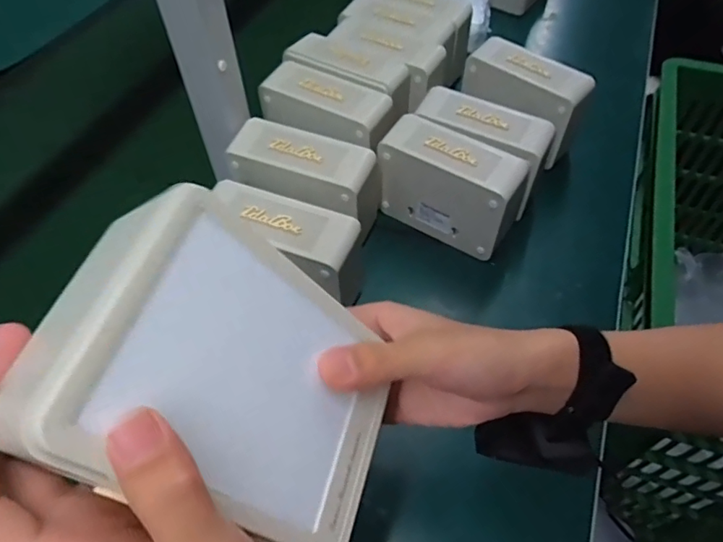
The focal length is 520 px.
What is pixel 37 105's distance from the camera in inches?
29.87

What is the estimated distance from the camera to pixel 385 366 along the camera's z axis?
0.765ft

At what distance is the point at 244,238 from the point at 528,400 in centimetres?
17.6

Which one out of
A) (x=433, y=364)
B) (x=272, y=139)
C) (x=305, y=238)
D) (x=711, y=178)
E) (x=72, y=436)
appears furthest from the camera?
(x=711, y=178)

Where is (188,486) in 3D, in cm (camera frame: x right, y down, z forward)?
(-5.2, 6.4, 15.7)

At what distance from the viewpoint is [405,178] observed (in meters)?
0.51

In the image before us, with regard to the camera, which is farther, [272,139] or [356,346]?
[272,139]

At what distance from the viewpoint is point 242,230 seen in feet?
0.68

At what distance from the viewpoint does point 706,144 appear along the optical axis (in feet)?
2.28

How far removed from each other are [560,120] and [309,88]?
0.890 feet

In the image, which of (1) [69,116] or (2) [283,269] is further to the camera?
(1) [69,116]

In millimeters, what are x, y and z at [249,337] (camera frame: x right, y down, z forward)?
(-44, 27, 208)

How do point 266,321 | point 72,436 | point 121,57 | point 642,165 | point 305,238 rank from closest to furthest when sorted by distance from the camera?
1. point 72,436
2. point 266,321
3. point 305,238
4. point 642,165
5. point 121,57

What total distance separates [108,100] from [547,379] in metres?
0.81

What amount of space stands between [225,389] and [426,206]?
367 millimetres

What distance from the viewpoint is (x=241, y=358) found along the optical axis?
204 millimetres

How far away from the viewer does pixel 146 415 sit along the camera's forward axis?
6.27 inches

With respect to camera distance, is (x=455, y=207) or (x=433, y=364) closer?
(x=433, y=364)

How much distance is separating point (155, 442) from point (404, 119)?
0.43 metres

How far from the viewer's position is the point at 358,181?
47.5cm

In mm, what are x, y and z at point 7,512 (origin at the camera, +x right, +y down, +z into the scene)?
(-112, 76, 168)

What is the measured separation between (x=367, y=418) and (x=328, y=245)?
20.6 centimetres

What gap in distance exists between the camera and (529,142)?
19.47 inches
